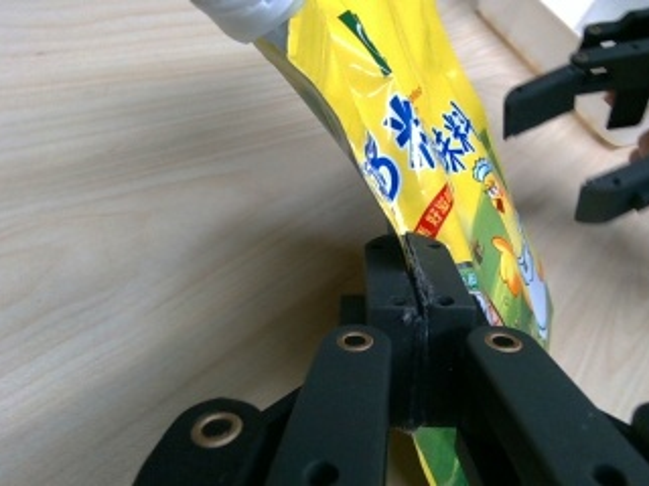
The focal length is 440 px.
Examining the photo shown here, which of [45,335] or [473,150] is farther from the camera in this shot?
[473,150]

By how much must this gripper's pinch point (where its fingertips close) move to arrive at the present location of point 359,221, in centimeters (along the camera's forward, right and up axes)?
(10.0, -0.2, 1.8)

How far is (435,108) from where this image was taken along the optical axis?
0.156 metres

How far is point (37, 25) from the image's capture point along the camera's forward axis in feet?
0.676

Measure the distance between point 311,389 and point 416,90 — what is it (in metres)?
0.105

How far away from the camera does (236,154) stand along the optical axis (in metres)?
0.206

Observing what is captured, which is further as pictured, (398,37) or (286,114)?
(286,114)

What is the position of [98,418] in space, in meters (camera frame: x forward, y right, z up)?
(0.130, -0.064, -0.050)

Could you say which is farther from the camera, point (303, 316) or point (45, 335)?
point (303, 316)

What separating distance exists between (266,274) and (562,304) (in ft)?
0.546

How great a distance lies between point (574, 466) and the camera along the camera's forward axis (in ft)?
0.149

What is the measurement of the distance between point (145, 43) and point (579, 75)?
210 millimetres

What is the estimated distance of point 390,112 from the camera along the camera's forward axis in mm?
113

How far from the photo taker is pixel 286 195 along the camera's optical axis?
20.4 cm

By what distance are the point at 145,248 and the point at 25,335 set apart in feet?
0.145

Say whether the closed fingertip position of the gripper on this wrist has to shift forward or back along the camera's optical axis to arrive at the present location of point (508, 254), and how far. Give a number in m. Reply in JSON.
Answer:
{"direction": "forward", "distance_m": 0.049}

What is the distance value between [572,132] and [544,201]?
5.06 inches

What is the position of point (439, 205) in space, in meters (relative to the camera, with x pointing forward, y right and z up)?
(0.132, 0.035, 0.011)

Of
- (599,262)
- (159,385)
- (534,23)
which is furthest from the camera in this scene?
(534,23)

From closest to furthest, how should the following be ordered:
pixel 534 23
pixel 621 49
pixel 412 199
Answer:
1. pixel 412 199
2. pixel 621 49
3. pixel 534 23

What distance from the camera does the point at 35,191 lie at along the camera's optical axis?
162 mm

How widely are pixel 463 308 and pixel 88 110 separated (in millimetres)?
178

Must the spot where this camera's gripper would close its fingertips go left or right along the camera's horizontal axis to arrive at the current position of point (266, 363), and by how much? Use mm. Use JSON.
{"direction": "left", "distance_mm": 40}

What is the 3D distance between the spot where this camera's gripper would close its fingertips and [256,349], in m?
0.070

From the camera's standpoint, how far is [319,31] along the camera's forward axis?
0.090 m

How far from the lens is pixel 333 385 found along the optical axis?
6.2 cm

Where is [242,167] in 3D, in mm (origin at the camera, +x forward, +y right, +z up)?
(204, -37, 34)
